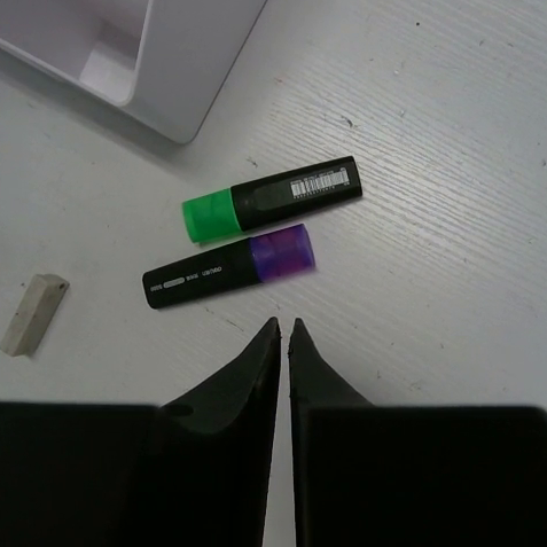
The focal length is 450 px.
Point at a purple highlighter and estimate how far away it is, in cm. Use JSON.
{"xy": [262, 259], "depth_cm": 25.5}
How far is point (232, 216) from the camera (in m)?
0.26
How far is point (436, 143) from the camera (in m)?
0.25
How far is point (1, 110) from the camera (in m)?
0.30
